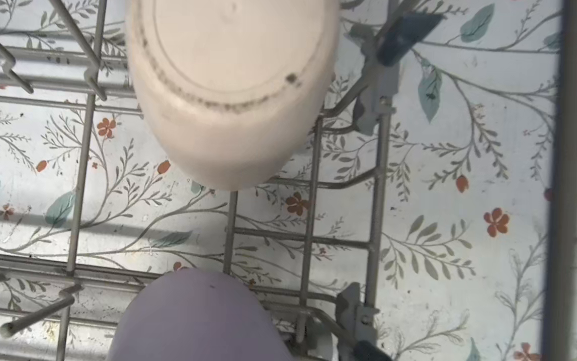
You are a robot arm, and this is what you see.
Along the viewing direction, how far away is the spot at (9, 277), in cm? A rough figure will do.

18 centimetres

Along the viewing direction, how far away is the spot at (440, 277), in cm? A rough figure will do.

24 centimetres

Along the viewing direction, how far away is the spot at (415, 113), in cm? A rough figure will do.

26 centimetres

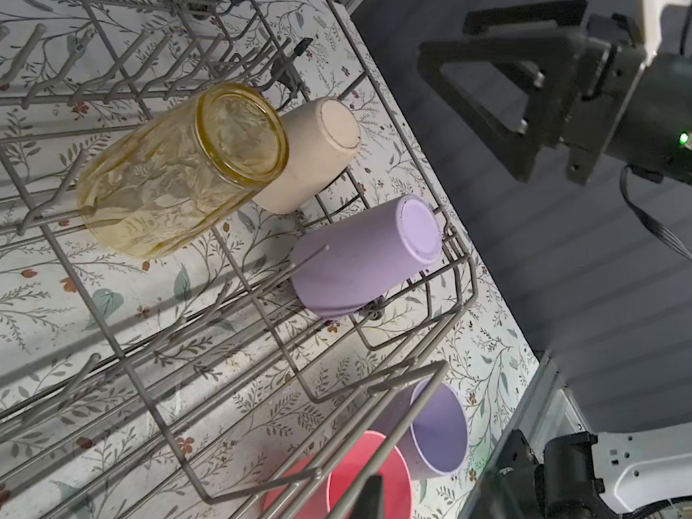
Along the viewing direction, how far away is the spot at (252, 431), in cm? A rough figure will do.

40 centimetres

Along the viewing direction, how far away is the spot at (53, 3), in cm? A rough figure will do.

46 centimetres

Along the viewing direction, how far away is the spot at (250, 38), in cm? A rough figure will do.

61 centimetres

